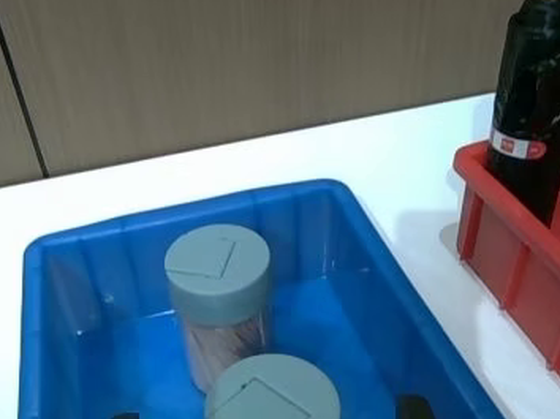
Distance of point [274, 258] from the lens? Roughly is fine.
14 in
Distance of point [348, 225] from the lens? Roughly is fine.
13 in
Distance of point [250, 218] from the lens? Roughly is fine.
13 in
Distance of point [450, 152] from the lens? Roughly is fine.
20 in
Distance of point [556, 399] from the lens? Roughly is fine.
12 in
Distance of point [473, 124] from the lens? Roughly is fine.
21 in
